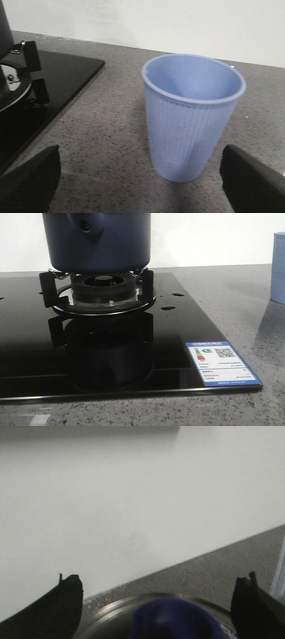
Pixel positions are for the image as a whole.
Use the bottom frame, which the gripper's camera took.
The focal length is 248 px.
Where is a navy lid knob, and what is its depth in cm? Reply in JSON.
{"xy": [171, 627], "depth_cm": 16.1}
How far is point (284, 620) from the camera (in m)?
0.078
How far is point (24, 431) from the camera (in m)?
0.293
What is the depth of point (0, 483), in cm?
29.9
